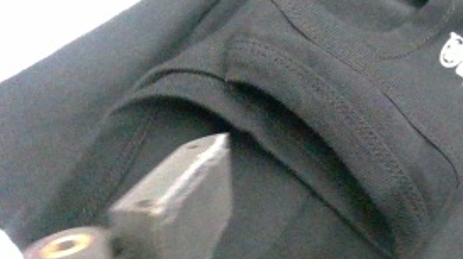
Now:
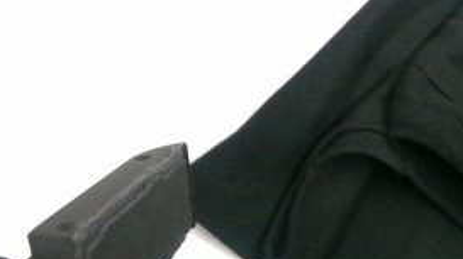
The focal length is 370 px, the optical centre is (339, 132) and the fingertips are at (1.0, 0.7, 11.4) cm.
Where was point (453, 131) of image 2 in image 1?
[300, 73]
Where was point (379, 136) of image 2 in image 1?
[212, 80]
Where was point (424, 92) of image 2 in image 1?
[272, 27]
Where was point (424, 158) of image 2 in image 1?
[273, 111]
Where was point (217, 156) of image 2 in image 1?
out of view
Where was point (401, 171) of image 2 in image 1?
[239, 126]
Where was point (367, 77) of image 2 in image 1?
[216, 15]
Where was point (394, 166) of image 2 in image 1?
[229, 118]
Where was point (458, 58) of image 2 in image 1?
[336, 0]
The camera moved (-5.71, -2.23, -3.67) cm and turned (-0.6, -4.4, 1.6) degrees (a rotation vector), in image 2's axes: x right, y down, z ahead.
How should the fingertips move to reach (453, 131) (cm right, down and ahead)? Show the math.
Match in image 1: (300, 73)
Lens distortion: small
Corrected for the turn = (300, 73) rotated by (0.6, 4.4, -1.6) degrees = (327, 70)
Disparity in x = 327 - 453 = -126 px
Pixels from centre = 327 - 339 = -12 px
Depth = (focal length × move right - pixels from centre × move ahead) / disparity = (370 × (-5.71) - (-12) × (-3.67)) / (-126) = (-2112.7 - 44.04) / (-126) = -2156.74 / (-126) = 17.1 cm
Right of the camera = (x - centre x) × depth / focal length = (453 - 339) × 17.1 / 370 = 5.3 cm
Down from the camera = (y - centre y) × depth / focal length = (131 - 132) × 17.1 / 370 = 0.0 cm
Offset = (right, down, depth) - fingertips = (5.3, 0.0, 17.1) - (1.0, 0.7, 11.4) = (4.3, -0.7, 5.7) cm
Between the fingers? no
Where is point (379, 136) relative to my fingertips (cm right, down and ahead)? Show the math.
Match in image 1: (212, 80)
Lens distortion: small
Corrected for the turn = (212, 80) rotated by (0.6, 4.4, -1.6) degrees = (241, 80)
Disparity in x = 241 - 379 = -138 px
Pixels from centre = 241 - 339 = -98 px
Depth = (focal length × move right - pixels from centre × move ahead) / disparity = (370 × (-5.71) - (-98) × (-3.67)) / (-138) = (-2112.7 - 359.66) / (-138) = -2472.36 / (-138) = 17.9 cm
Right of the camera = (x - centre x) × depth / focal length = (379 - 339) × 17.9 / 370 = 1.9 cm
Down from the camera = (y - centre y) × depth / focal length = (136 - 132) × 17.9 / 370 = 0.2 cm
Offset = (right, down, depth) - fingertips = (1.9, 0.2, 17.9) - (1.0, 0.7, 11.4) = (0.9, -0.5, 6.5) cm
Between the fingers? no
